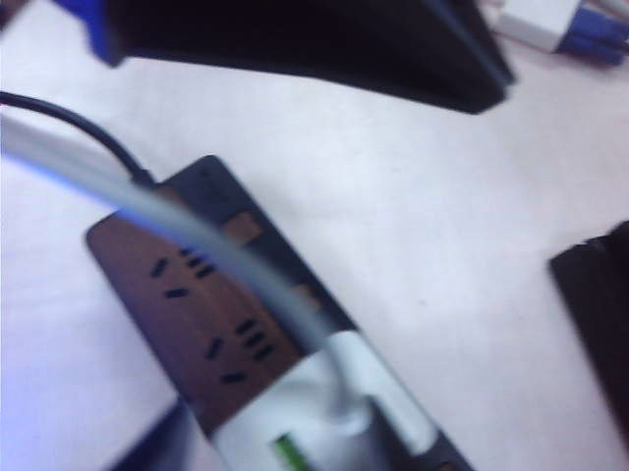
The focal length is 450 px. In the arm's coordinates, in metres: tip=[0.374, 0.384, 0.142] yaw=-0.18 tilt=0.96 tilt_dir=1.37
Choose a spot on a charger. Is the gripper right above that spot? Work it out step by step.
Charger: at (324, 413)
Going straight down, the gripper lands at: (291, 415)
Offset right in the image ≈ 0.012 m
Offset up in the image ≈ 0.000 m
Image right, in the arm's axes = (cos(yaw), sin(yaw)) = (cos(-0.18), sin(-0.18)) = (0.984, -0.179)
Image up, in the arm's axes = (-sin(yaw), cos(yaw)) = (0.179, 0.984)
Move = offset right × image right + offset up × image up = 0.012 × (0.984, -0.179) + 0.000 × (0.179, 0.984) = (0.012, -0.002) m
Target = tip + move = (0.374, 0.384) + (0.012, -0.002) = (0.386, 0.382) m
Distance to move = √(0.012² + (-0.002)²) = 0.012 m
Lined up (within 0.02 m)? 0.012 < 0.02, so yes
